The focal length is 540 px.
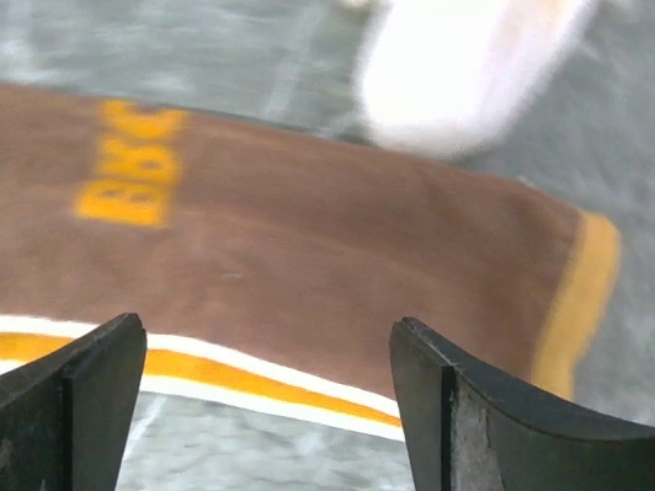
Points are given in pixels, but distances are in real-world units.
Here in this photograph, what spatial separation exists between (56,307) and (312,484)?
141 mm

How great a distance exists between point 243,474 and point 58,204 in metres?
0.148

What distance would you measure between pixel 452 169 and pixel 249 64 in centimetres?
11.0

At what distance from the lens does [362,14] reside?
27.2 centimetres

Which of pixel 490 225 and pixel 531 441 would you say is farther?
pixel 490 225

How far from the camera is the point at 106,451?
11.4 cm

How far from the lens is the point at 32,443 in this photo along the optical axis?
0.265ft

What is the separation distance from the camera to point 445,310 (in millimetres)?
241

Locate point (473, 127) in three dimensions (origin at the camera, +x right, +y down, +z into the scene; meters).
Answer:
(0.063, -0.051, 0.238)

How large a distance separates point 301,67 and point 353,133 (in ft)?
0.138

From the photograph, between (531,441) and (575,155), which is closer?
(531,441)

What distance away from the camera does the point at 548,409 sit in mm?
82

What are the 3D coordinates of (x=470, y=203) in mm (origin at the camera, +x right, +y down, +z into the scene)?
(63, -18, 242)

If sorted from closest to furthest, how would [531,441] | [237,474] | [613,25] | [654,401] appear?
[531,441] < [237,474] < [654,401] < [613,25]

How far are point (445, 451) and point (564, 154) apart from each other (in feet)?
0.708

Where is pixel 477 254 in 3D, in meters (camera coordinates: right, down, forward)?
(0.065, 0.004, 0.242)

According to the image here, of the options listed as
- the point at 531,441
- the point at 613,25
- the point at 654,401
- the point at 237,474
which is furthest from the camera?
the point at 613,25

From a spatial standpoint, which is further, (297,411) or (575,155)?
(575,155)

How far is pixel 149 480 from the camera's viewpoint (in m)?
0.230

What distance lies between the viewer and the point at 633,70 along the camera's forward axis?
28.4cm

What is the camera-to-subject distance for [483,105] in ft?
0.770

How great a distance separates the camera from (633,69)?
28.5 cm

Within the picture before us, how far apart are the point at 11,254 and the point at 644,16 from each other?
1.092 feet
